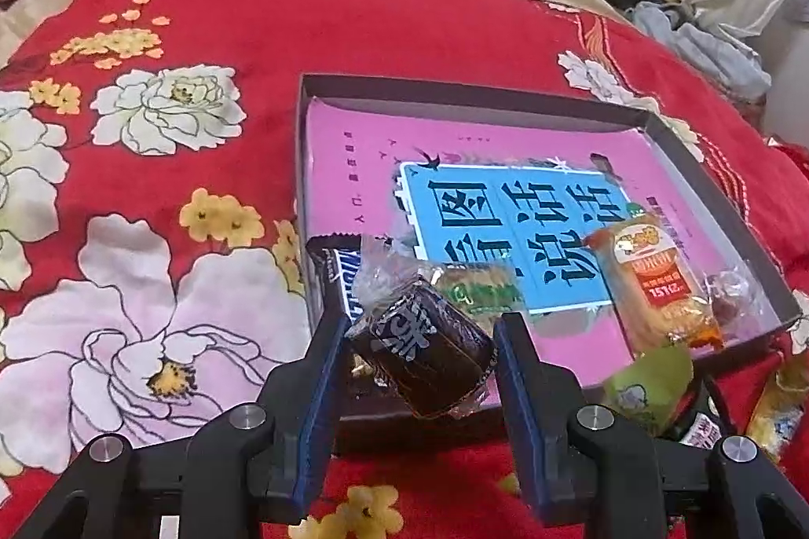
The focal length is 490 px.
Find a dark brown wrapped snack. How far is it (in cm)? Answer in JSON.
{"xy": [426, 350], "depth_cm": 10.6}
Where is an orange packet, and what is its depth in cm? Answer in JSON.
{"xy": [657, 291], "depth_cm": 23.0}
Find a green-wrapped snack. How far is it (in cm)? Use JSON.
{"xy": [481, 286], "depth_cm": 20.8}
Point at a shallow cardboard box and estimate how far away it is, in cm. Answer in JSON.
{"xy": [688, 181], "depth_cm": 35.6}
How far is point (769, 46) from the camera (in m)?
1.476
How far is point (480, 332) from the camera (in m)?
0.109
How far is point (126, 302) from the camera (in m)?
0.197
